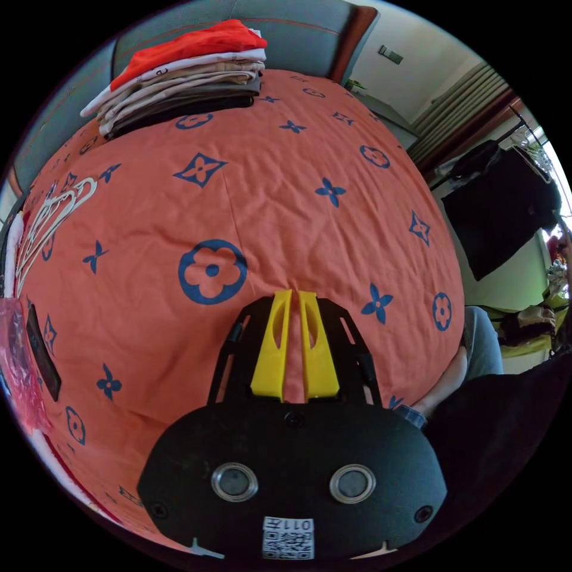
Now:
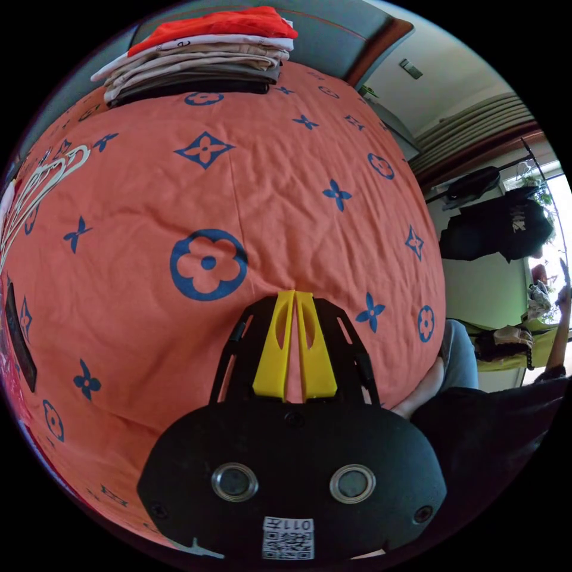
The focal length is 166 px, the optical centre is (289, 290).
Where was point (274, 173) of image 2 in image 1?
[266, 180]
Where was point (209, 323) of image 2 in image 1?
[216, 324]
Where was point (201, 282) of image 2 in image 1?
[206, 288]
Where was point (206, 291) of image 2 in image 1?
[211, 295]
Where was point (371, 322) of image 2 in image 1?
[378, 314]
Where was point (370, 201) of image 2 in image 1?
[366, 193]
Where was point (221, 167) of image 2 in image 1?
[217, 183]
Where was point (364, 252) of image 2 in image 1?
[364, 243]
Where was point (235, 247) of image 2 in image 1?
[235, 254]
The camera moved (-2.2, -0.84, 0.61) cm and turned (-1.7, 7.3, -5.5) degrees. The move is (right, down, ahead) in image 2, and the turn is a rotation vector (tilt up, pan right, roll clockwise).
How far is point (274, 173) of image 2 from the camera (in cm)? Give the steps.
Same point in image 1: (266, 180)
Lens distortion: too large to triangulate
Estimated depth ≈ 17.6 cm
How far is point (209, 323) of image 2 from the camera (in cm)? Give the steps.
Same point in image 1: (216, 324)
Lens distortion: too large to triangulate
Estimated depth ≈ 13.6 cm
